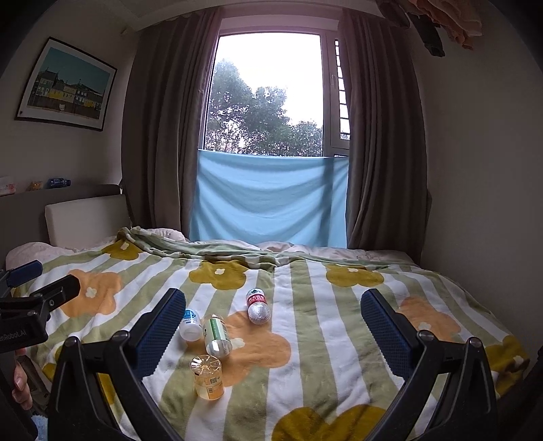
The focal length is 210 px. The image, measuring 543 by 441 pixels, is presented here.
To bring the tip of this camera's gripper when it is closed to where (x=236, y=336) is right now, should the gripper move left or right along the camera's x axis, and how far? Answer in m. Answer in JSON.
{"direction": "left", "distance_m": 0.089}

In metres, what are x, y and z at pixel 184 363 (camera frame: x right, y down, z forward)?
(-0.192, 0.296, 0.363)

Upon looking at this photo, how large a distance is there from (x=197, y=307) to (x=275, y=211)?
0.902 m

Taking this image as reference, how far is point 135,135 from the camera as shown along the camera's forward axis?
3.505 ft

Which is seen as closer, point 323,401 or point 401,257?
point 323,401

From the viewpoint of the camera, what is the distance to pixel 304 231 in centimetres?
140.8

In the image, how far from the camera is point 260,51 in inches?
45.20

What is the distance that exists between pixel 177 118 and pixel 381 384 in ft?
4.873

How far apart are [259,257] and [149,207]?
819 millimetres

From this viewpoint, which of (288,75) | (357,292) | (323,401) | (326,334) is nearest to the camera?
(323,401)

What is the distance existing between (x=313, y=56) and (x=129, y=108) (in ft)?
4.578

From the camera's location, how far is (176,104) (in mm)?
1025

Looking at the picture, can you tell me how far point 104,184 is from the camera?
0.976m

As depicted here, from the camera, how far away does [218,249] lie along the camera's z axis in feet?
3.192

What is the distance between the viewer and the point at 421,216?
1110mm

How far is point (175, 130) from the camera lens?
1058 millimetres

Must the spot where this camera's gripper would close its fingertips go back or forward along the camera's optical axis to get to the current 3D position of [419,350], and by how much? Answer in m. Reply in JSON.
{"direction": "back", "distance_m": 0.074}

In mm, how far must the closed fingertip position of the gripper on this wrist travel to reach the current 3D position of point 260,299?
485

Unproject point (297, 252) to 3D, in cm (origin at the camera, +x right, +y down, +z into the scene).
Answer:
(13.2, 11.0, 100.7)

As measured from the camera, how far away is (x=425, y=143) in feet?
3.224

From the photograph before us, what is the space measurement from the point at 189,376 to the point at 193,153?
3.897 feet

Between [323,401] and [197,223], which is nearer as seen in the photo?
[323,401]

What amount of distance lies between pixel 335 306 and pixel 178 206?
1.040 meters

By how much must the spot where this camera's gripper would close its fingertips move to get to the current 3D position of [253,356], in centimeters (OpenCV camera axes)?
(-4.1, 25.6, 28.7)

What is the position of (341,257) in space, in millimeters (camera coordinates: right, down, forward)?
(380, 148, 1067)

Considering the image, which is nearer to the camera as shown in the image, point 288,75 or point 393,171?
point 393,171

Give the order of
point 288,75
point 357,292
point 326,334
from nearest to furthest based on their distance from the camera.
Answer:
point 326,334
point 357,292
point 288,75
